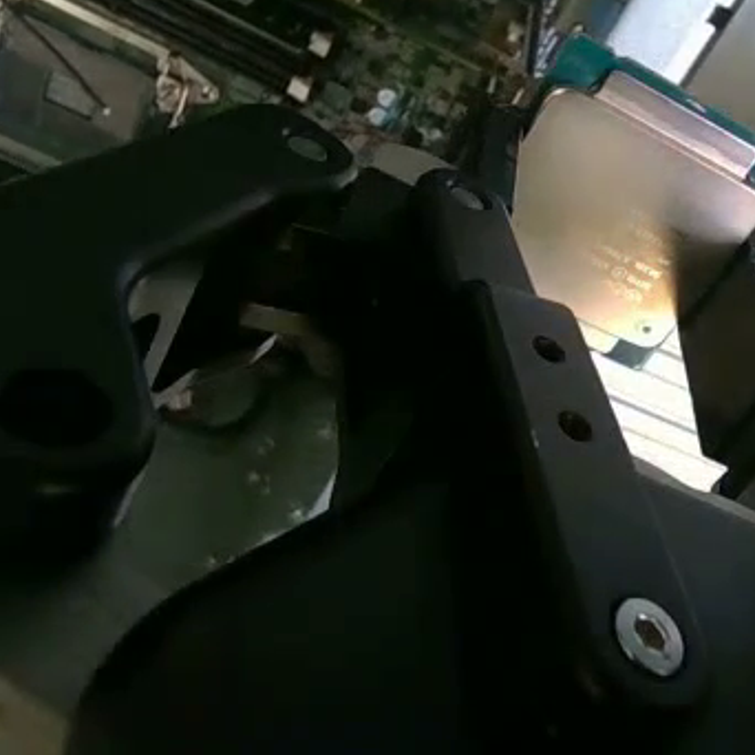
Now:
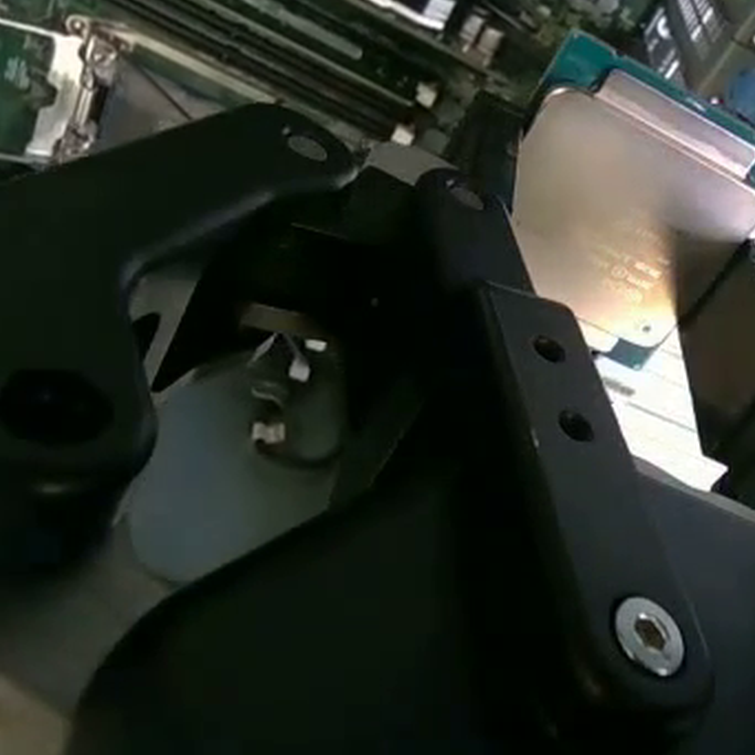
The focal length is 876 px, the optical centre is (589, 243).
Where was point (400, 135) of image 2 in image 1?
[296, 88]
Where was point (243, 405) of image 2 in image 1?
hidden
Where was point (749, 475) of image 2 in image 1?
on the gripper
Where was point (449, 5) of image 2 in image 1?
out of view
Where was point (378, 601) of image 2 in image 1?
on the gripper
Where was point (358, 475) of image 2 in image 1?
on the gripper
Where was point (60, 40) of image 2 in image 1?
out of view
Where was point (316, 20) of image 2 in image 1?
out of view
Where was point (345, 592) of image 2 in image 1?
on the gripper
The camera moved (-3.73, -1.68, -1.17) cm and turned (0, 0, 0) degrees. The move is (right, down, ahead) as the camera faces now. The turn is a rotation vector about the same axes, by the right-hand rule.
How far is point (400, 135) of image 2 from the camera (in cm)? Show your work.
Same point in image 1: (296, 88)
Lens distortion: small
Corrected for the turn = (296, 88) rotated by (0, 0, 0) degrees = (296, 88)
Disparity in x = 296 − 400 = -104 px
Pixels from centre = 296 − 589 = -293 px
Depth = (focal length × move right − pixels from centre × move ahead) / disparity = (876 × (-3.73) − (-293) × (-1.17)) / (-104) = (-3267.48 − 342.81) / (-104) = -3610.29 / (-104) = 34.7 cm
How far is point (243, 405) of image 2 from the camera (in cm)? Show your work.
Same point in image 1: hidden, so can't triangulate
Depth by eye ≈ 40.0 cm
